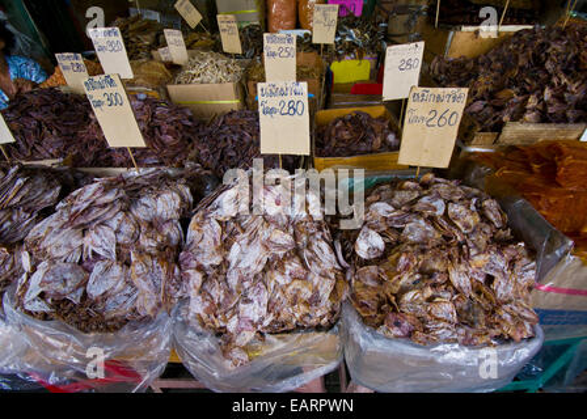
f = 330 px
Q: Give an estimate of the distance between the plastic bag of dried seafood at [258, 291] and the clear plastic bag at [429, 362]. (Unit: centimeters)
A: 49.8
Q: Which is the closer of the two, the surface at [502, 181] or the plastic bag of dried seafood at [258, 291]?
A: plastic bag of dried seafood at [258, 291]
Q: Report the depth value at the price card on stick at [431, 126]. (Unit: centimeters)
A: 91.4
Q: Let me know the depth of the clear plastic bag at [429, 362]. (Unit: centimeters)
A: 90.3
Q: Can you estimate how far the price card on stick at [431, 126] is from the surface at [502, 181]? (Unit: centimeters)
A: 35.9
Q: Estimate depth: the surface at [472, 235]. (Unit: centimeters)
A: 89.1
